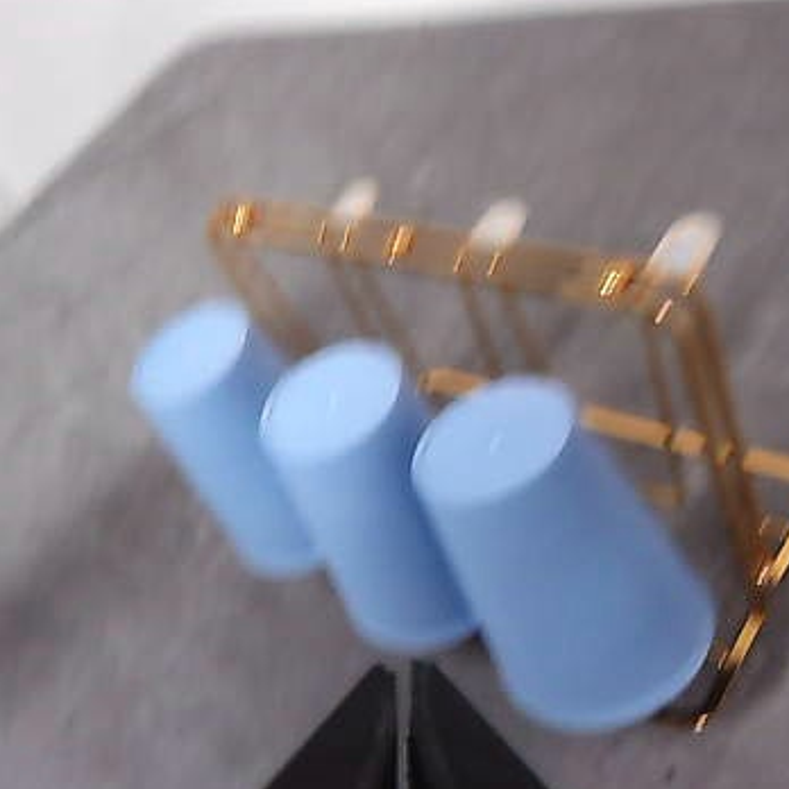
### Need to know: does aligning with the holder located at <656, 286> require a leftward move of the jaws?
no

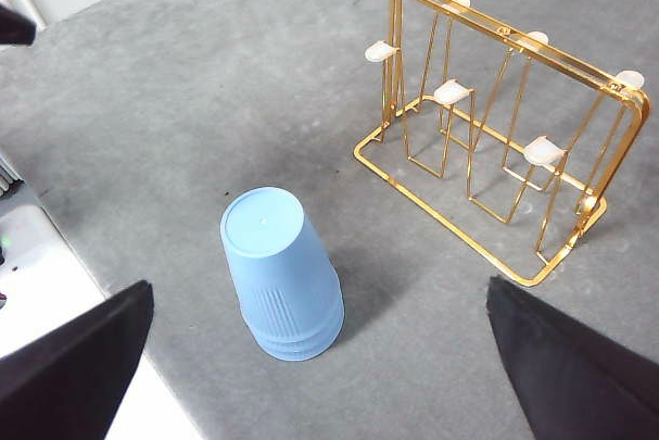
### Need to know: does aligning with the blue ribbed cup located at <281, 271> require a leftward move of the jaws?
yes

